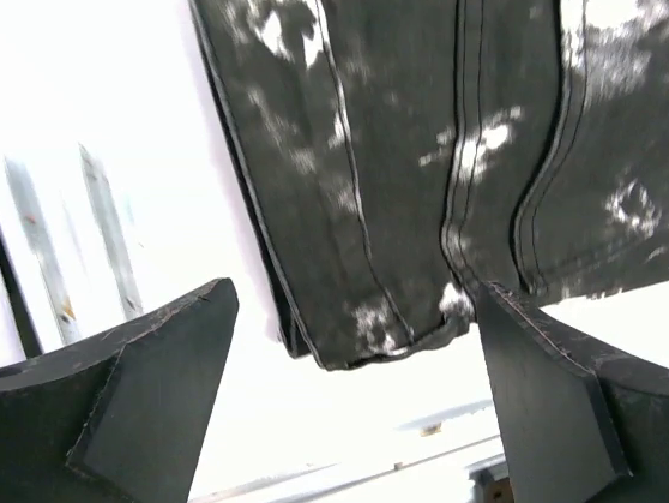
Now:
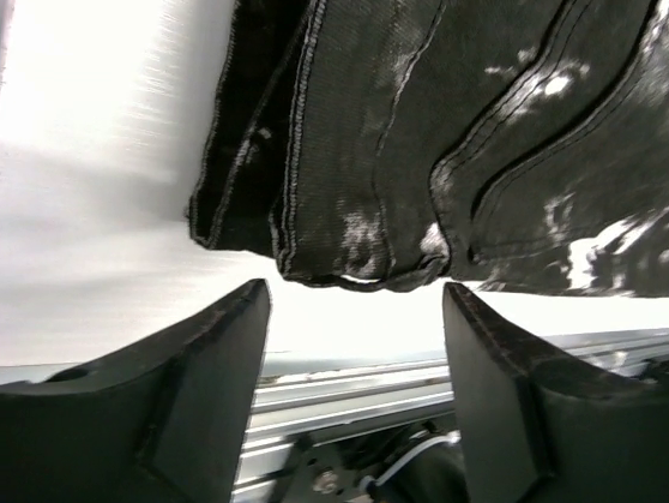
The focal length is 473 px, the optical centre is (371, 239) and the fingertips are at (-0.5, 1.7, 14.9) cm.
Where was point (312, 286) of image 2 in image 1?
[351, 369]
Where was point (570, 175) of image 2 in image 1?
[607, 173]
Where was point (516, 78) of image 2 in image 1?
[452, 154]
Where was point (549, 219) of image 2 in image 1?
[619, 215]
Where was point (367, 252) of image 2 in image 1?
[382, 333]
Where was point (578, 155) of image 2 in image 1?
[589, 161]
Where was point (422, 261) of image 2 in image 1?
[444, 319]
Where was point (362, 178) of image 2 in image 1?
[361, 279]
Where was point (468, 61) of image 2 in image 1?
[400, 167]
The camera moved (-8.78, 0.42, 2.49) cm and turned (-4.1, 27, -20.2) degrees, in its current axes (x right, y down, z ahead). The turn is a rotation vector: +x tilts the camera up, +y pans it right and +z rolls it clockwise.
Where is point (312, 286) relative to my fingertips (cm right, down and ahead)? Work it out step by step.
Same point in image 1: (351, 369)
Lens distortion: small
With the camera's turn undone = (351, 369) rotated by (4.1, -27, 20.2) degrees = (64, 291)
Shift in x = 64 - 312 = -248 px
Pixels from centre = 64 - 371 = -307 px
Depth = (focal length * move right - pixels from centre * move ahead) / shift = (473 * (-8.78) - (-307) * 2.49) / (-248) = (-4152.94 - (-764.43)) / (-248) = -3388.51 / (-248) = 13.7 cm
Right of the camera = (x - centre x) * depth / focal length = (312 - 371) * 13.7 / 473 = -1.7 cm
Down from the camera = (y - centre y) * depth / focal length = (286 - 239) * 13.7 / 473 = 1.4 cm
Offset = (right, down, depth) - fingertips = (-1.7, 1.4, 13.7) - (-0.5, 1.7, 14.9) = (-1.2, -0.3, -1.2) cm
If I closed now, would that point be between the fingertips? maybe
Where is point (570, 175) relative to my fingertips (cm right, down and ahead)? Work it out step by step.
Same point in image 1: (607, 173)
Lens distortion: small
With the camera's turn undone = (607, 173) rotated by (4.1, -27, 20.2) degrees = (384, 188)
Shift in x = 384 - 570 = -186 px
Pixels from centre = 384 - 371 = 13 px
Depth = (focal length * move right - pixels from centre * move ahead) / shift = (473 * (-8.78) - 13 * 2.49) / (-186) = (-4152.94 - 32.37) / (-186) = -4185.31 / (-186) = 22.5 cm
Right of the camera = (x - centre x) * depth / focal length = (570 - 371) * 22.5 / 473 = 9.5 cm
Down from the camera = (y - centre y) * depth / focal length = (175 - 239) * 22.5 / 473 = -3.0 cm
Offset = (right, down, depth) - fingertips = (9.5, -3.0, 22.5) - (-0.5, 1.7, 14.9) = (10.0, -4.7, 7.6) cm
If I closed now, would that point be between the fingertips? no
